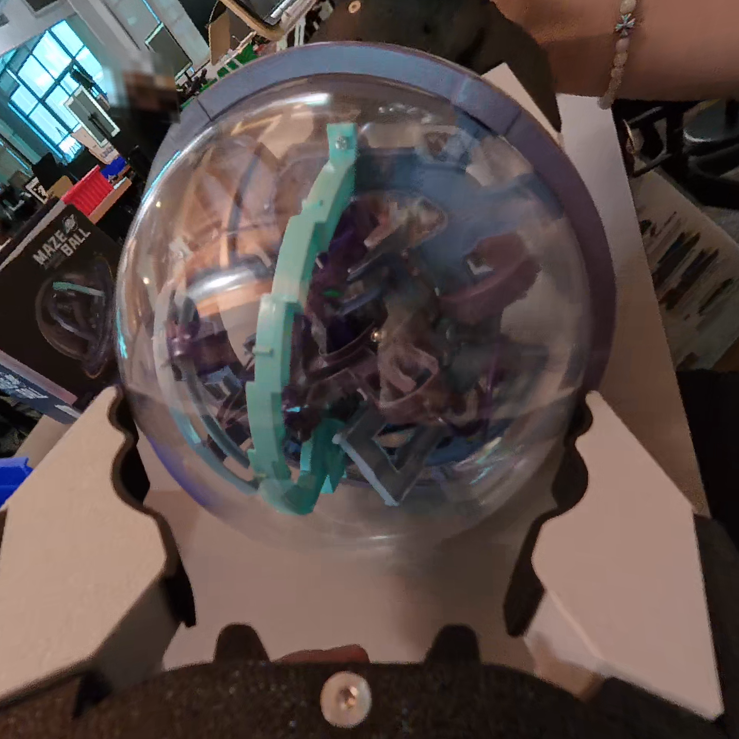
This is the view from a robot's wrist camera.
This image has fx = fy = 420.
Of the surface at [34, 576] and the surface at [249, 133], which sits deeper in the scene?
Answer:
the surface at [249, 133]
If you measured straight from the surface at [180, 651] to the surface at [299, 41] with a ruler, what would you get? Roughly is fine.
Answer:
1.31 m
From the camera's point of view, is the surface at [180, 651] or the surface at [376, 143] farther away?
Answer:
the surface at [180, 651]
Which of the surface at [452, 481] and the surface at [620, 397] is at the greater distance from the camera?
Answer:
the surface at [620, 397]
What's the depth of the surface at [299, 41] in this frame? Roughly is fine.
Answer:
1.11 m
